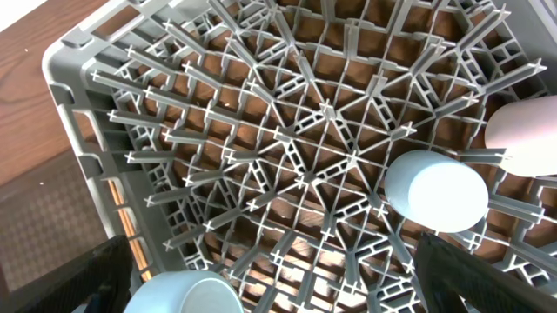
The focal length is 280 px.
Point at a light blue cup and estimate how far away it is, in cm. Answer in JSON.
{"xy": [435, 191], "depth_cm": 21.7}
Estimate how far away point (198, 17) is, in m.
0.37
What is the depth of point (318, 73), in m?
0.34
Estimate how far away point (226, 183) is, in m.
0.36
